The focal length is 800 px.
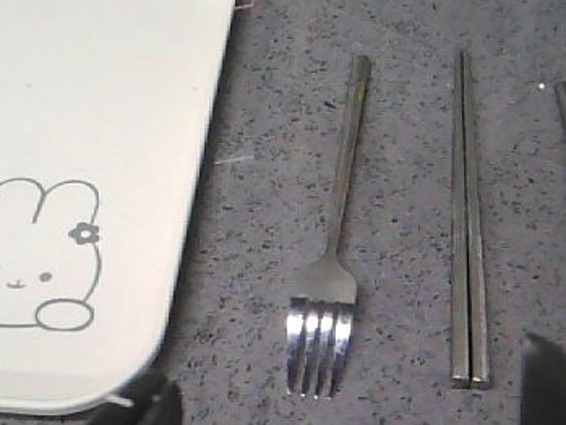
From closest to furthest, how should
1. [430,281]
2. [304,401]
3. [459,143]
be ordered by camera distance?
[304,401] < [430,281] < [459,143]

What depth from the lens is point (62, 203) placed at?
333 millimetres

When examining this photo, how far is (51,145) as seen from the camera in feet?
1.16

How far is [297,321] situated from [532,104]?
0.17 m

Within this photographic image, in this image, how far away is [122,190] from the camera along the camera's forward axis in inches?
13.28

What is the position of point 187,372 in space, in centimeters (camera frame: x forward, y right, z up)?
(28.8, -3.4, -5.7)

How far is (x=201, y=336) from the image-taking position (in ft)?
0.97

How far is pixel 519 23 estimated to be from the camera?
414mm

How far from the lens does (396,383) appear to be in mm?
285

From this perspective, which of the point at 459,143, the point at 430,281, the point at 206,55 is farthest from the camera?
the point at 206,55

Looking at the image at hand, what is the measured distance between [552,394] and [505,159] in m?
0.27

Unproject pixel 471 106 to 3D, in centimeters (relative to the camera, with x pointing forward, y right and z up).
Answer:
(37.4, 8.9, 5.1)

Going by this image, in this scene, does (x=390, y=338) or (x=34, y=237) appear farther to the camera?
(x=34, y=237)

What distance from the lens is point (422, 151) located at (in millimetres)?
356

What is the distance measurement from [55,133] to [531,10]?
0.25 m

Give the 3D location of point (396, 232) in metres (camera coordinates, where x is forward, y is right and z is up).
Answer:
(0.327, 0.047, -0.008)

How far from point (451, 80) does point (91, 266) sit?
19.2 cm

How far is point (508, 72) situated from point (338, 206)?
0.12 metres

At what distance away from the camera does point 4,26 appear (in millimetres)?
402

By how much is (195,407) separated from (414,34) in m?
0.23

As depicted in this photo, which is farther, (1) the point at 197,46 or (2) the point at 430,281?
(1) the point at 197,46

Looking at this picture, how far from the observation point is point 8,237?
32.2cm

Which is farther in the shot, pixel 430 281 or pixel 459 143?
pixel 459 143
